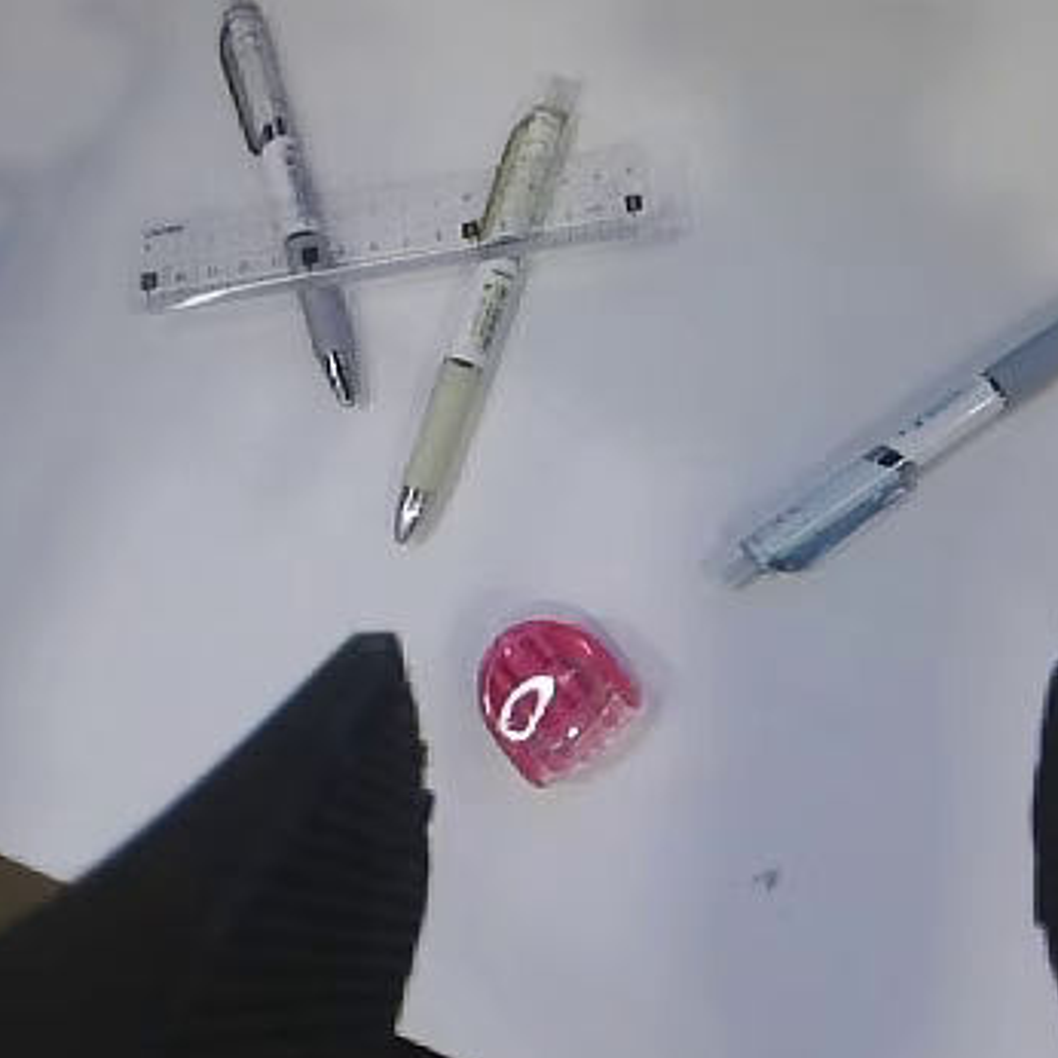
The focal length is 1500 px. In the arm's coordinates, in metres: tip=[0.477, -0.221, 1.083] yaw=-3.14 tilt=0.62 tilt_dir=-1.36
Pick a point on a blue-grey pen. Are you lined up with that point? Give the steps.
Blue-grey pen: pixel (866, 487)
Going straight down, the gripper lands at: (858, 635)
Gap right in the image ≈ 0.003 m
Gap up in the image ≈ 0.040 m
Image right, in the arm's axes = (cos(yaw), sin(yaw)) = (cos(-3.14), sin(-3.14)) = (-1.000, -0.002)
Image up, in the arm's axes = (-sin(yaw), cos(yaw)) = (0.002, -1.000)
Move = gap right · image right + gap up · image up = 0.003 · (-1.000, -0.002) + 0.040 · (0.002, -1.000) = (-0.003, -0.040) m
New position = tip + move = (0.477, -0.221) + (-0.003, -0.040) = (0.474, -0.261) m
Length of the move = √((-0.003)² + (-0.040)²) = 0.040 m
Lined up (within 0.02 m)? 0.040 ≥ 0.02, so no
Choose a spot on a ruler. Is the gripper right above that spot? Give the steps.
Ruler: pixel (399, 227)
Going straight down, the gripper lands at: (858, 635)
Gap right in the image ≈ -0.138 m
Gap up in the image ≈ 0.123 m
Image right, in the arm's axes = (cos(yaw), sin(yaw)) = (cos(-3.14), sin(-3.14)) = (-1.000, -0.002)
Image up, in the arm's axes = (-sin(yaw), cos(yaw)) = (0.002, -1.000)
Move = gap right · image right + gap up · image up = -0.138 · (-1.000, -0.002) + 0.123 · (0.002, -1.000) = (0.138, -0.123) m
New position = tip + move = (0.477, -0.221) + (0.138, -0.123) = (0.615, -0.344) m
Length of the move = √(0.138² + (-0.123)²) = 0.185 m
Lined up (within 0.02 m)? 0.185 ≥ 0.02, so no
